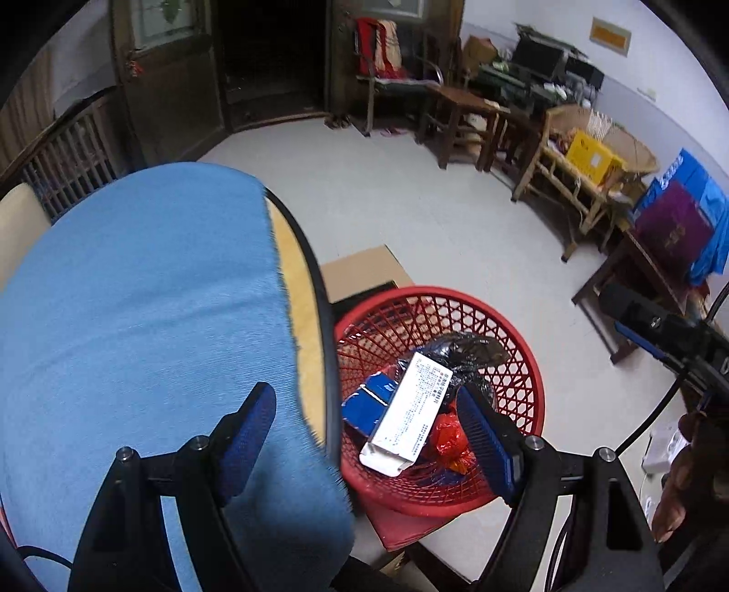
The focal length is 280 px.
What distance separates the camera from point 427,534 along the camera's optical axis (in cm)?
27.4

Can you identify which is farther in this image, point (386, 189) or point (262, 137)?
point (262, 137)

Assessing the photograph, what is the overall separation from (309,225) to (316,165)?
590mm

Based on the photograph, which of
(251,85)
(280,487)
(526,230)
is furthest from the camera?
(251,85)

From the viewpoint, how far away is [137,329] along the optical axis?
20.7 centimetres

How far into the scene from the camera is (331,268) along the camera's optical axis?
473 mm

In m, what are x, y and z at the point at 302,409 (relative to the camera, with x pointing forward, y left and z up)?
(0.185, 0.043, -0.067)

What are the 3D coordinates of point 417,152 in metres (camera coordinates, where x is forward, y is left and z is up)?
(1.703, -0.376, 1.124)

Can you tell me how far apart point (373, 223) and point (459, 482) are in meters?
1.154

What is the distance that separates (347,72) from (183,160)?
57.64 inches

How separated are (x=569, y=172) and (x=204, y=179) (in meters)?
1.578

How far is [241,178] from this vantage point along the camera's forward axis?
0.342 metres

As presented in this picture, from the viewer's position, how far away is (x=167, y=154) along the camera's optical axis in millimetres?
1290

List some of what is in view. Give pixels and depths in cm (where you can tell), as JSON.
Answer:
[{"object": "blue cloth", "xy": [137, 319], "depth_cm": 21.2}, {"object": "white printed box", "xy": [406, 415], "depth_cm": 24.6}, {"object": "black plastic bag", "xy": [465, 351], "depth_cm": 28.8}, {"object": "cardboard box", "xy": [365, 271], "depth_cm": 47.7}, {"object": "yellow box", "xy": [592, 157]}, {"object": "crumpled red wrapper", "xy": [449, 440], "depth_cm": 23.7}]

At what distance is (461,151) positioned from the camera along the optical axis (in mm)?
1774

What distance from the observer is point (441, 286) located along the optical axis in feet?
3.488

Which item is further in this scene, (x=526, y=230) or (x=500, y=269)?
(x=526, y=230)

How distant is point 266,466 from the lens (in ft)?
0.527
